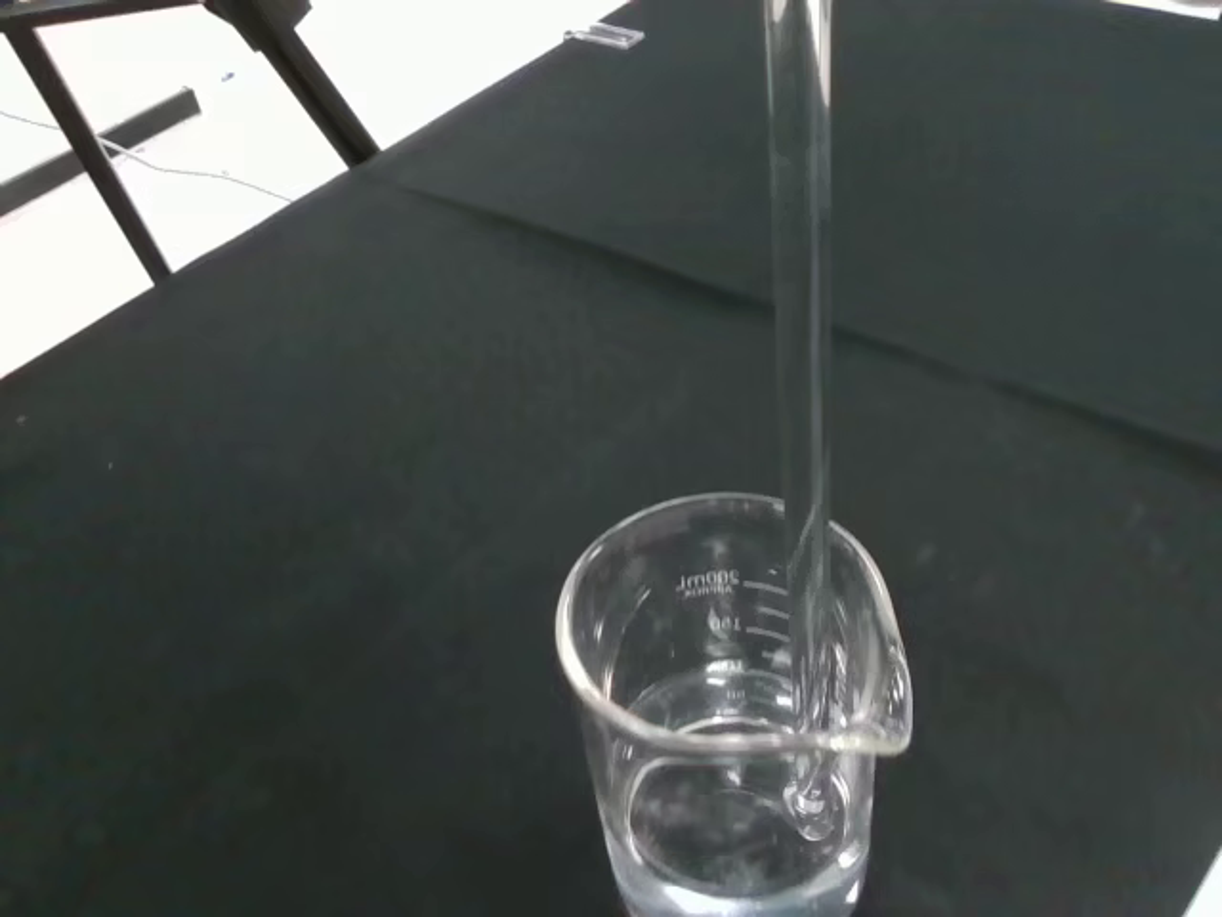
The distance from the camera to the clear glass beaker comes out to 27.7 cm.
